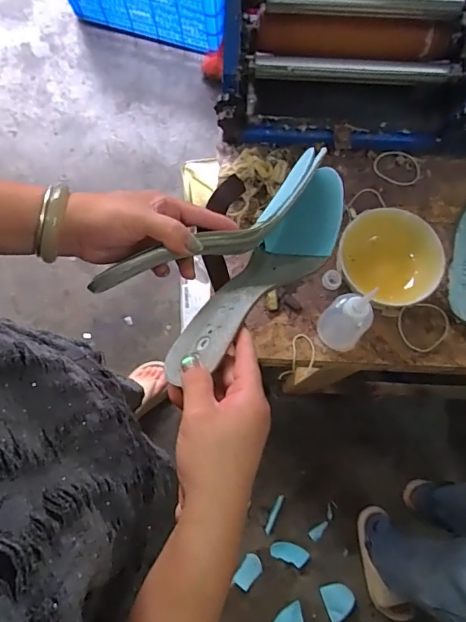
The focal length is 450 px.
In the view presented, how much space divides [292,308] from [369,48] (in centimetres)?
39.1

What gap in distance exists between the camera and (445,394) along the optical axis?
1211 millimetres

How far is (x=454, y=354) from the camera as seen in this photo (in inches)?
26.16

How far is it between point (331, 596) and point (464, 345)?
2.927 feet

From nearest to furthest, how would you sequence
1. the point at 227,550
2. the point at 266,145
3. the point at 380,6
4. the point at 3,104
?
the point at 227,550
the point at 380,6
the point at 266,145
the point at 3,104

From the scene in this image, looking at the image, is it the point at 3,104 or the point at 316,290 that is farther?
the point at 3,104

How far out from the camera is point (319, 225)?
1.393ft

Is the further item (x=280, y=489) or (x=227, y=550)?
(x=280, y=489)

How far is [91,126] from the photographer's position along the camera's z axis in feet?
5.023

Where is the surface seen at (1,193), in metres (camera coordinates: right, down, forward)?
(-0.186, -0.094, 0.359)

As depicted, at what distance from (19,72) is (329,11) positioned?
1408mm

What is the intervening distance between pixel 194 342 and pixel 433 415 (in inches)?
40.77

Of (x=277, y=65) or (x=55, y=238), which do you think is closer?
(x=55, y=238)

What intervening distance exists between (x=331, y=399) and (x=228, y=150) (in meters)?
0.825

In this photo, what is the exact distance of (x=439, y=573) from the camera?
2.815 feet

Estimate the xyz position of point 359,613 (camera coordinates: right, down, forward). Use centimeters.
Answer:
(33.4, 79.6, 118.0)

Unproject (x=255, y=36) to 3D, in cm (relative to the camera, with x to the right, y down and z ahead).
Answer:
(3.3, -39.6, 64.7)

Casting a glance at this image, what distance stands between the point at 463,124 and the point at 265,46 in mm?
303

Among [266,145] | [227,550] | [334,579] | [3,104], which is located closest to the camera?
[227,550]

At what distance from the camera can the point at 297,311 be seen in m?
0.683

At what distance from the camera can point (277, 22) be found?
0.628m

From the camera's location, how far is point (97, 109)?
1.590 meters

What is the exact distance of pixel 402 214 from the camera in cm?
65.0
